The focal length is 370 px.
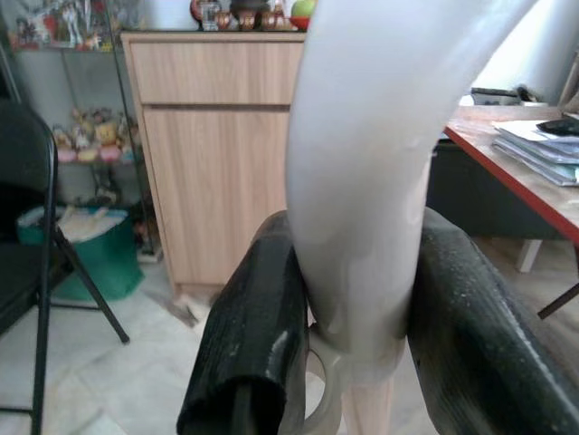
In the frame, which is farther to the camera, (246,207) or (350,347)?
(246,207)

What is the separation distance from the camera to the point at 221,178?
1098mm

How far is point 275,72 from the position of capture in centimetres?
94.1

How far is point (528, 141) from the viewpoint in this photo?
61.6cm

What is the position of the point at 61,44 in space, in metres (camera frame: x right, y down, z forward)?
(-0.748, -0.571, 1.209)

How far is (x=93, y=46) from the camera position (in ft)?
3.897

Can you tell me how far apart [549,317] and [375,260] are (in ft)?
5.219

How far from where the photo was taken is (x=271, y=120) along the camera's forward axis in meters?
1.002

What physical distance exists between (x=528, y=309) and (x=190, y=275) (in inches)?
51.09

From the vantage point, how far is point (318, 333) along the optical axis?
0.077 metres

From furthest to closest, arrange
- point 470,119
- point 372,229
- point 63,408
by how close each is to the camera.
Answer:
point 63,408 → point 470,119 → point 372,229

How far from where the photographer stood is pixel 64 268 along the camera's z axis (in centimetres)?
89.2

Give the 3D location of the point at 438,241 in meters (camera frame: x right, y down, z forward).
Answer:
(0.029, 0.005, 0.070)

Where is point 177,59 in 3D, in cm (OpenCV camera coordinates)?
(-28.1, -40.4, 93.8)

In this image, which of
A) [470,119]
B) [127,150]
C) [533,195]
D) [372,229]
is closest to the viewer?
[372,229]

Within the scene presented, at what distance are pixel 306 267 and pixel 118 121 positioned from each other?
65.98 inches

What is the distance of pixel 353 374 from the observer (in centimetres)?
7.9

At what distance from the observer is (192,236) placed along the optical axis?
1.205 m

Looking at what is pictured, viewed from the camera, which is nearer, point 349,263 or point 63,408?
point 349,263

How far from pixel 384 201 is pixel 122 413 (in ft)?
3.750

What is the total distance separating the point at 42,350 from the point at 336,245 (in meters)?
0.987

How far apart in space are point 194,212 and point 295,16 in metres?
0.632

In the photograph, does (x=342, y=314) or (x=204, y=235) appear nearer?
(x=342, y=314)
